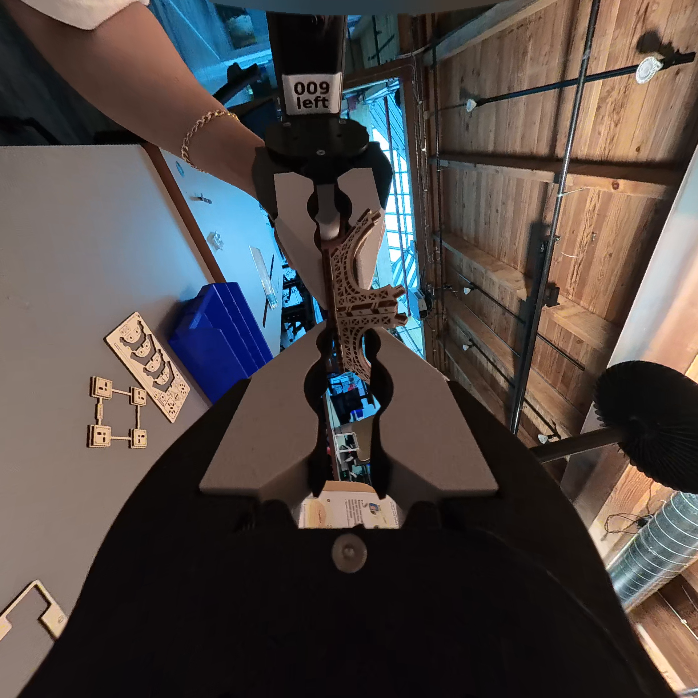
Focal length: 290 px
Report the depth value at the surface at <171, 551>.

5.3 centimeters.

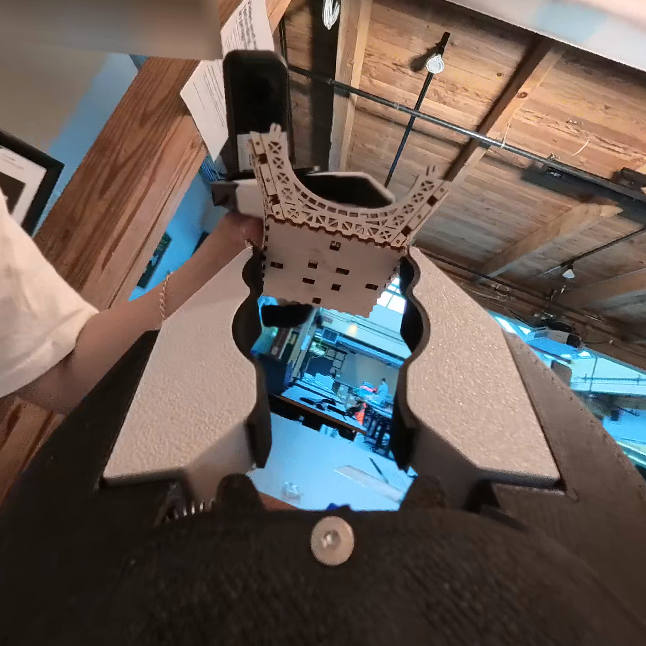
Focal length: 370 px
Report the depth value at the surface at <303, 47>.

289.1 centimeters.

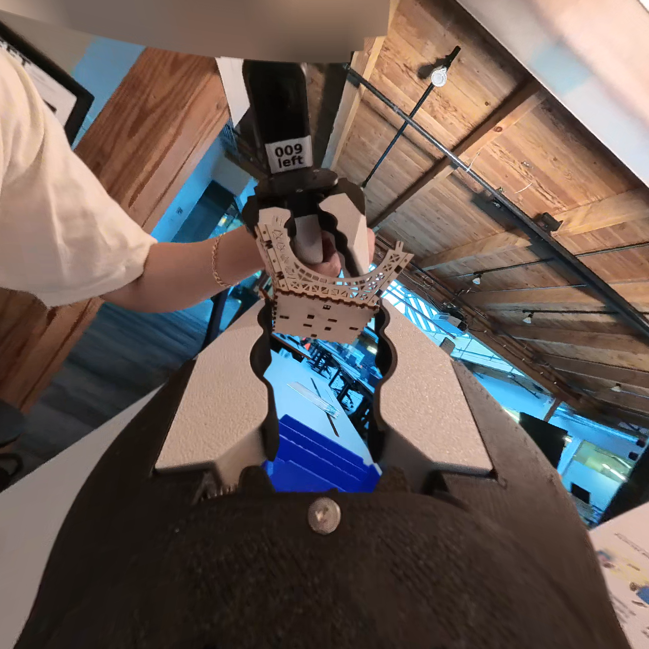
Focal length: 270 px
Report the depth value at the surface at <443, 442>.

6.6 centimeters.

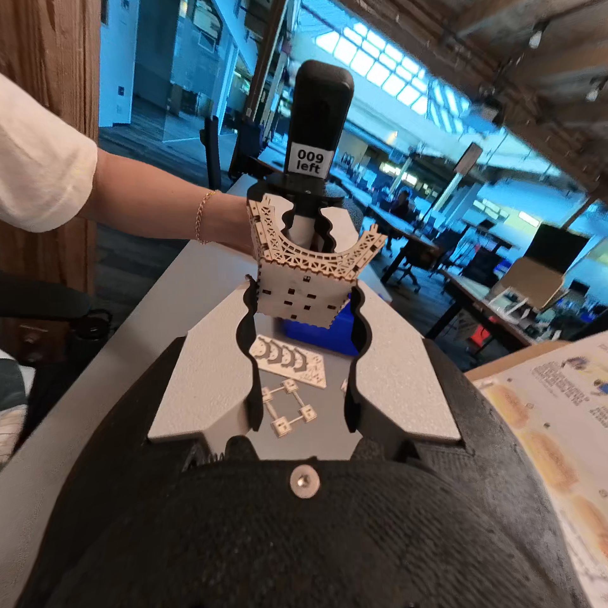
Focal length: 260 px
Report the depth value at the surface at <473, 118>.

435.2 centimeters.

